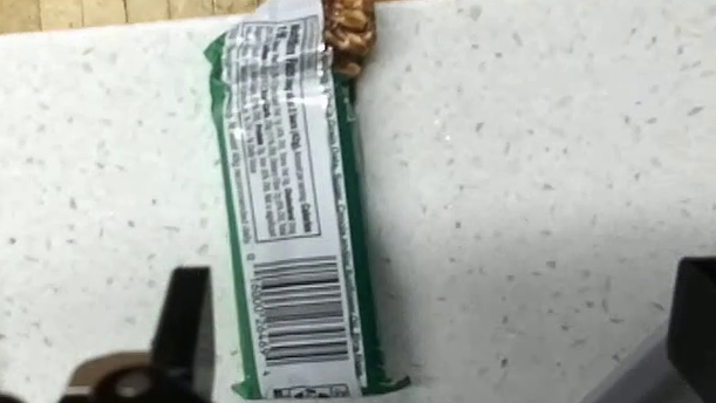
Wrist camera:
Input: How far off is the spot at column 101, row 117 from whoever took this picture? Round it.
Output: The photo places the spot at column 101, row 117 at a depth of 27 cm.
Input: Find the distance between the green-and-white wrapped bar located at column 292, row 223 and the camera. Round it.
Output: The green-and-white wrapped bar located at column 292, row 223 has a depth from the camera of 25 cm.
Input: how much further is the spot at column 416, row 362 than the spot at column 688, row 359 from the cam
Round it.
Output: In this image, the spot at column 416, row 362 is behind the spot at column 688, row 359 by roughly 12 cm.
